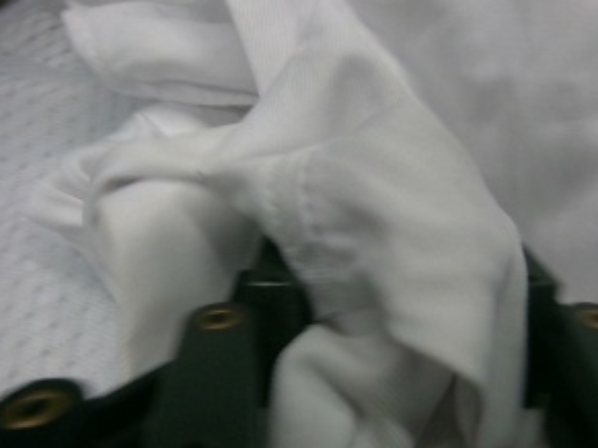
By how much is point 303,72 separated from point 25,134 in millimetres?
97

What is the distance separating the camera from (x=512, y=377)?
7.4 cm

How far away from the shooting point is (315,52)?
0.118m

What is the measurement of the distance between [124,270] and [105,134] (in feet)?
0.217

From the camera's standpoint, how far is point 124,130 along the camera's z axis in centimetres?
14.6

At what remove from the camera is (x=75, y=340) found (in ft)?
0.370

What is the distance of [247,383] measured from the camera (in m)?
0.059

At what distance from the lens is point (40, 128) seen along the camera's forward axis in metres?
0.154

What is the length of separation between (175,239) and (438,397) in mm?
61

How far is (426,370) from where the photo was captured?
0.250ft

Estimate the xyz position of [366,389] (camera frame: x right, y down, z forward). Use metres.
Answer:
(0.012, 0.029, 0.077)

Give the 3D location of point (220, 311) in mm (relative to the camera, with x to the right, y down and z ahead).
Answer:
(-12, 14, 74)

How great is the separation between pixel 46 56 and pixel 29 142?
1.63 inches

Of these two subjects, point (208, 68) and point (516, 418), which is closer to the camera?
point (516, 418)

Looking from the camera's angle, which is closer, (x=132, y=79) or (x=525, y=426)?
(x=525, y=426)

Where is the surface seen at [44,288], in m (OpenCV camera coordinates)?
(-0.067, 0.017, 0.126)

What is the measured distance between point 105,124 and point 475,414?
13.5 centimetres

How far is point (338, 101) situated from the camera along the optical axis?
4.54 inches

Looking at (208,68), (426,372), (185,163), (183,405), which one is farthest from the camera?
(208,68)

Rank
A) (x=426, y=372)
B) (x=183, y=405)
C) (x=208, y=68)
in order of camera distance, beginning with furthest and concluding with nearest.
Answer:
(x=208, y=68) → (x=426, y=372) → (x=183, y=405)

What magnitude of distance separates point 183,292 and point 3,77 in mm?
124

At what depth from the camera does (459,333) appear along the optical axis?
0.246ft
